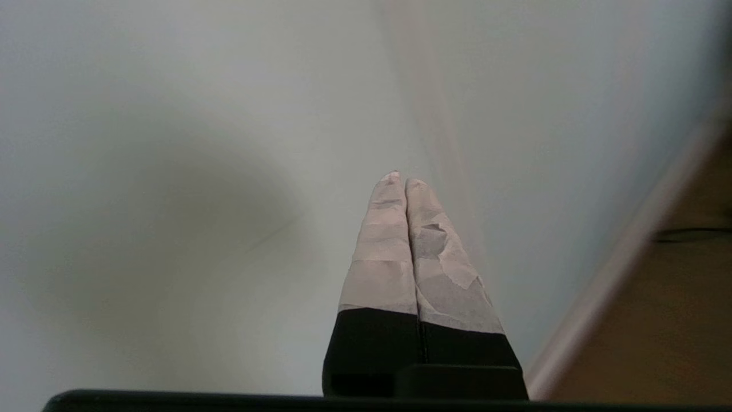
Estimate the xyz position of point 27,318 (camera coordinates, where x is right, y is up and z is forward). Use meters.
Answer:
(-0.212, -0.068, 0.226)

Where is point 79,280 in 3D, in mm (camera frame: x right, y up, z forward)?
(-189, -47, 237)

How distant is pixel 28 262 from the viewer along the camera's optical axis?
0.22 m

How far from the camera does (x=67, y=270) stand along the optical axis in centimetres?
23.2

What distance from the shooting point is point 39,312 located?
0.23 metres

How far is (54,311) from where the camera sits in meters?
0.23

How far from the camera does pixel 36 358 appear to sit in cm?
23.2

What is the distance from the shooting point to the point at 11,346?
0.22 meters

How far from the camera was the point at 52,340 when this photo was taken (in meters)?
0.23

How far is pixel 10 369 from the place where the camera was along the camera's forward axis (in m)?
0.23

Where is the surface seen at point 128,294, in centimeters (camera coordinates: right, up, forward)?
(-16.5, -5.9, 25.1)

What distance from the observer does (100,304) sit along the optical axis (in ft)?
0.80
